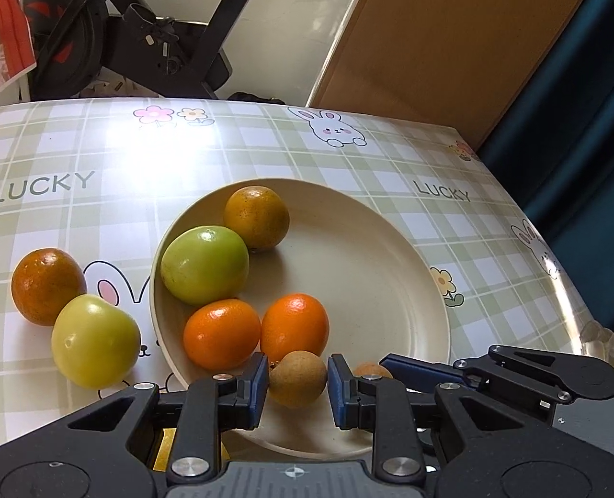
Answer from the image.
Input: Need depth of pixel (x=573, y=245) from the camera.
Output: 17.1 inches
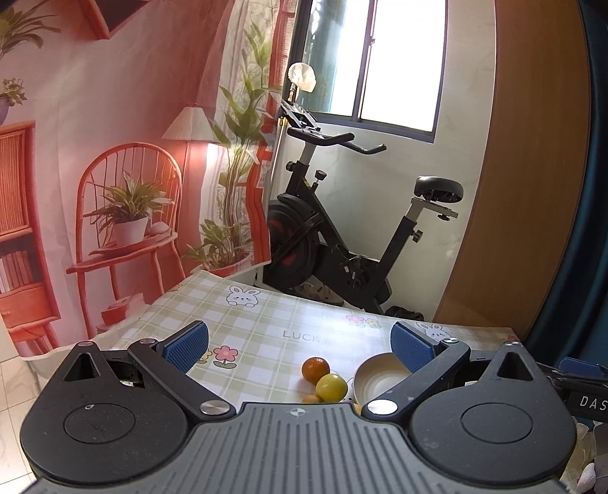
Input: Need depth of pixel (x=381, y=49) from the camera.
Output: 49.5 inches
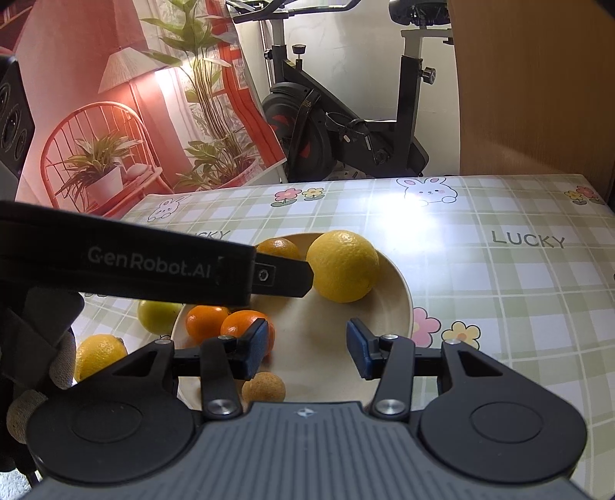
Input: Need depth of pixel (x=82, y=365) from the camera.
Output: 6.9 inches
